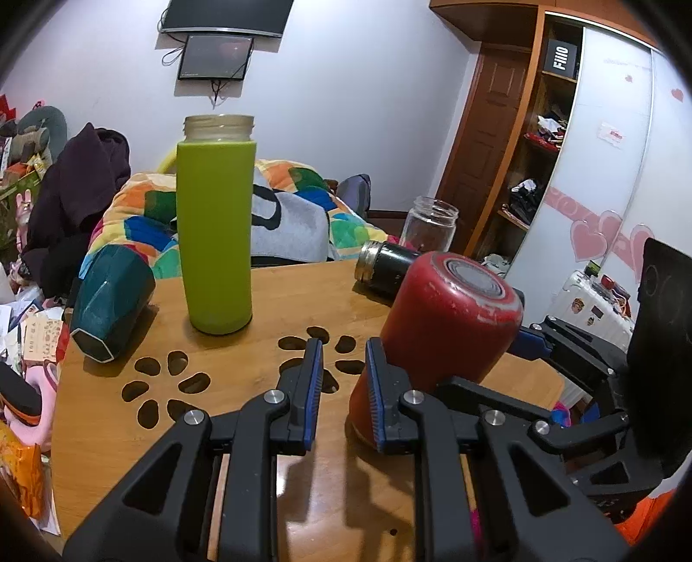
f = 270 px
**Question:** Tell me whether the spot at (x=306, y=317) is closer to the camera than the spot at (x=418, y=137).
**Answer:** Yes

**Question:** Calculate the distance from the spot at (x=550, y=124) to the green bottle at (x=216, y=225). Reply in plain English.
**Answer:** The straight-line distance between the spot at (x=550, y=124) and the green bottle at (x=216, y=225) is 1.827 m.

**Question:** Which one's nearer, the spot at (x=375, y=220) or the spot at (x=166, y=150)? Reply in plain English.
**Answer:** Between the spot at (x=375, y=220) and the spot at (x=166, y=150), the one that comes first in depth is the spot at (x=166, y=150).

